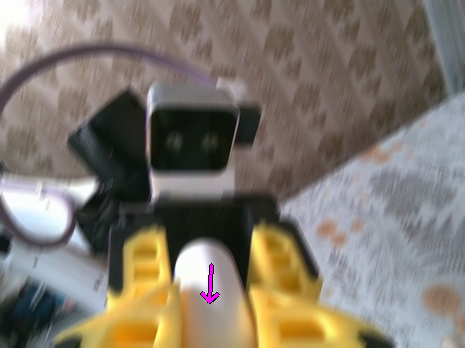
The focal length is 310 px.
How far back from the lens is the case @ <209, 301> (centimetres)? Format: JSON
{"estimate_cm": 8.2}
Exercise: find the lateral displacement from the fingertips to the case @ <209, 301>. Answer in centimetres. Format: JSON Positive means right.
{"right_cm": -0.3}
